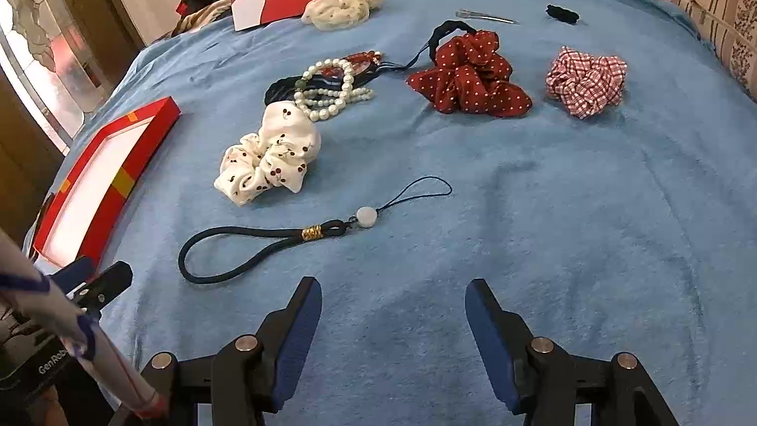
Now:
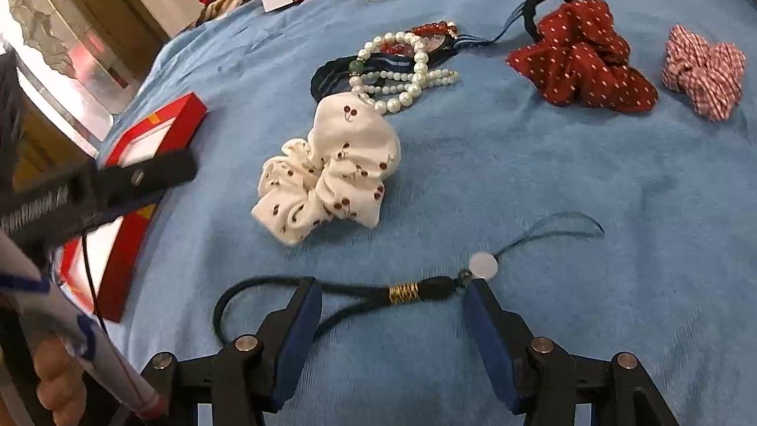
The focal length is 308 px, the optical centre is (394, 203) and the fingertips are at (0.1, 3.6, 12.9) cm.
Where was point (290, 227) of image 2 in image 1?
[241, 191]
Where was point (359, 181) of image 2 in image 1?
[289, 159]
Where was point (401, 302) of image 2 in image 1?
[310, 239]
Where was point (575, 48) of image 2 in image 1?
[458, 69]
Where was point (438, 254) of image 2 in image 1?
[340, 212]
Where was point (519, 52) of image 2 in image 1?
[417, 74]
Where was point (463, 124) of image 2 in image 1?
[372, 128]
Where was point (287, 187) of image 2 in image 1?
[241, 164]
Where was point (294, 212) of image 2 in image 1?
[244, 180]
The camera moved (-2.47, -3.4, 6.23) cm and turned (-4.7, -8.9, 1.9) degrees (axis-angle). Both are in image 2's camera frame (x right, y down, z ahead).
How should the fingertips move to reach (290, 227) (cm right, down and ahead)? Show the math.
In image 1: (241, 191)
Lens distortion: small
With the camera's turn undone = (241, 191) rotated by (4.7, 8.9, -1.9) degrees = (295, 171)
Shift in y = 171 - 227 = -56 px
Pixels from centre = 171 - 203 = -32 px
Depth = (focal length × move down - pixels from centre × move ahead) / shift = (308 × (-3.4) - (-32) × 6.23) / (-56) = (-1047.2 - (-199.36)) / (-56) = -847.84 / (-56) = 15.1 cm
Right of the camera ≈ -5.3 cm
Down from the camera ≈ 1.2 cm
From the fingertips = (right, down, depth) - fingertips = (-5.3, 1.2, 15.1) - (0.1, 3.6, 12.9) = (-5.4, -2.4, 2.2) cm
If I closed now, would that point be between the fingertips? no
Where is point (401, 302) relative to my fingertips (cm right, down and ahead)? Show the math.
In image 1: (310, 239)
Lens distortion: small
With the camera's turn undone = (310, 239) rotated by (4.7, 8.9, -1.9) degrees = (361, 215)
Shift in y = 215 - 302 = -87 px
Pixels from centre = 215 - 203 = 12 px
Depth = (focal length × move down - pixels from centre × move ahead) / shift = (308 × (-3.4) - 12 × 6.23) / (-87) = (-1047.2 - 74.76) / (-87) = -1121.96 / (-87) = 12.9 cm
Right of the camera ≈ 0.3 cm
Down from the camera ≈ 4.3 cm
From the fingertips = (right, down, depth) - fingertips = (0.3, 4.3, 12.9) - (0.1, 3.6, 12.9) = (0.2, 0.7, 0.0) cm
If I closed now, would that point be between the fingertips? yes
